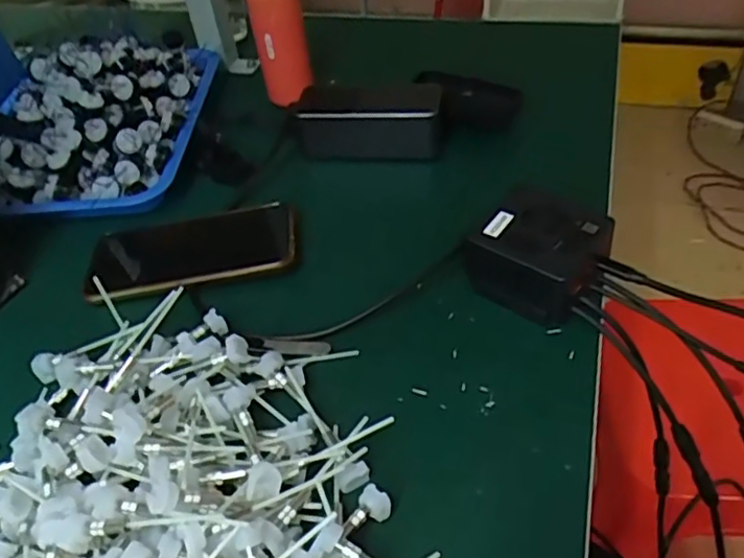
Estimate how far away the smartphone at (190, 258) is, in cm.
49.8
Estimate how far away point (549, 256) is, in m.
0.408
